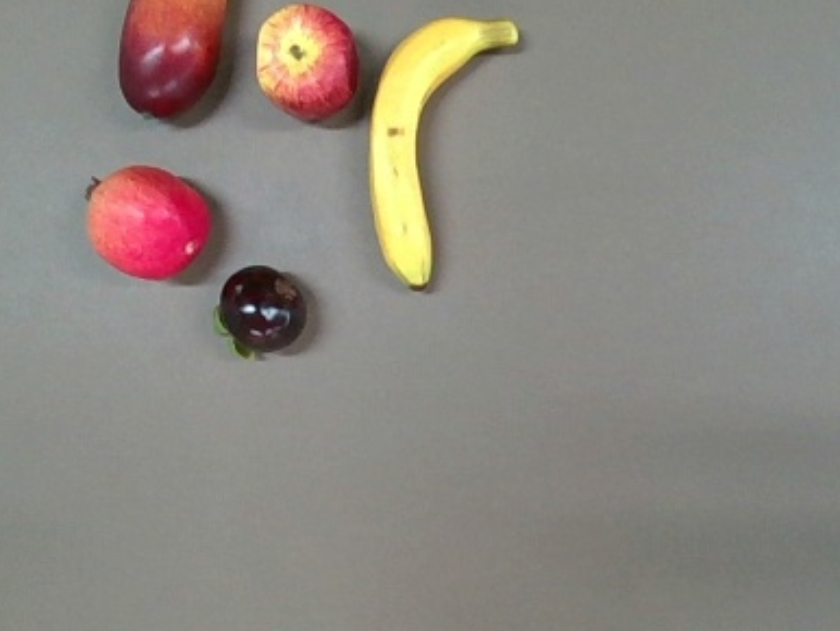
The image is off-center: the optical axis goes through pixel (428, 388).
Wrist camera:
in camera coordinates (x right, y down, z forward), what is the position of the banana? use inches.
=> [0.2, -9.0, 22.3]
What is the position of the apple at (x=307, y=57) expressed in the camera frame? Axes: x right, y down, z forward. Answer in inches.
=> [-3.1, -8.4, 21.4]
